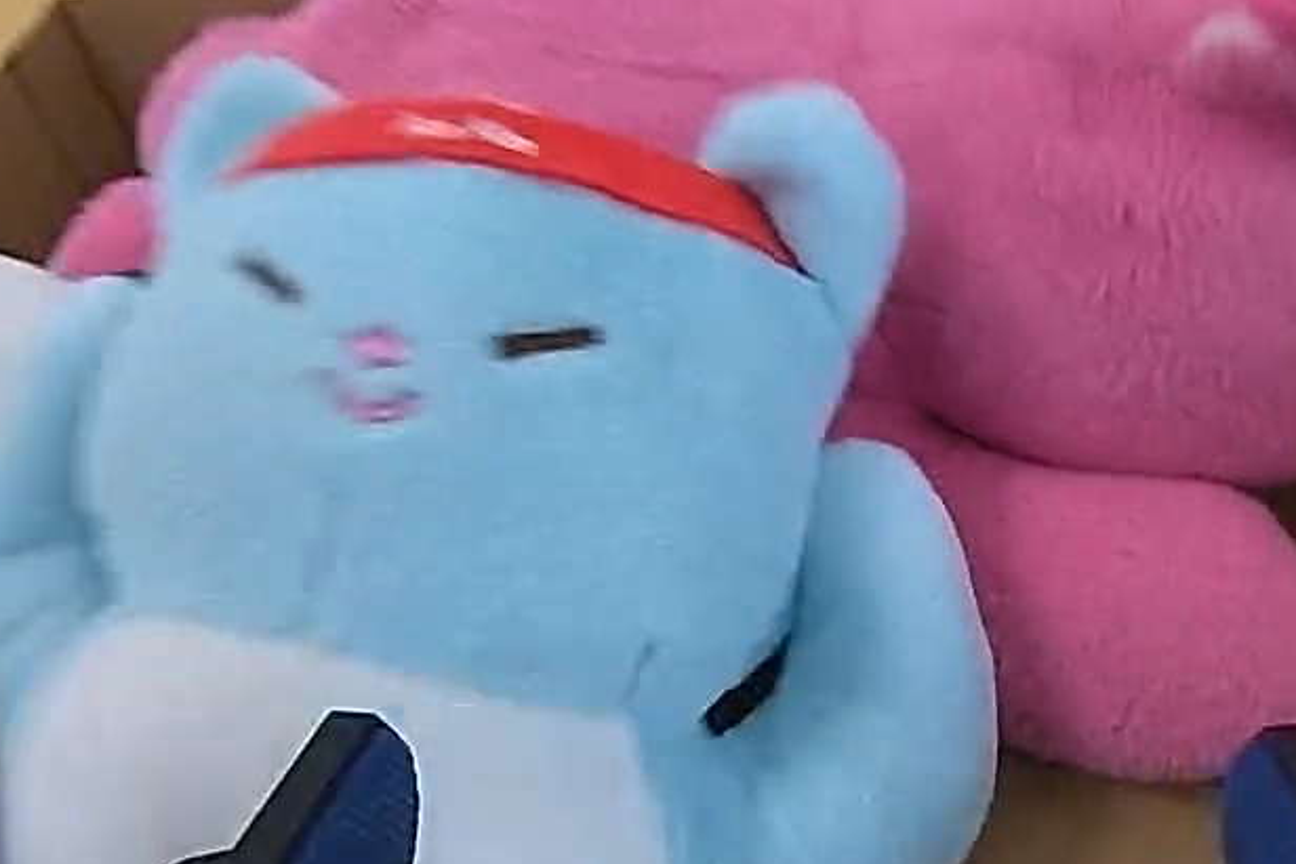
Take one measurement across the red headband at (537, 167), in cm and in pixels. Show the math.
Real size ≈ 7.5 cm
Opposite edges: (284, 128), (760, 202)
Size in pixels = √((760 − 284)² + (202 − 128)²) = 482 px
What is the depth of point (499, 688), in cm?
15.6
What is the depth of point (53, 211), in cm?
38.3
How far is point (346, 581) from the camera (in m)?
0.154
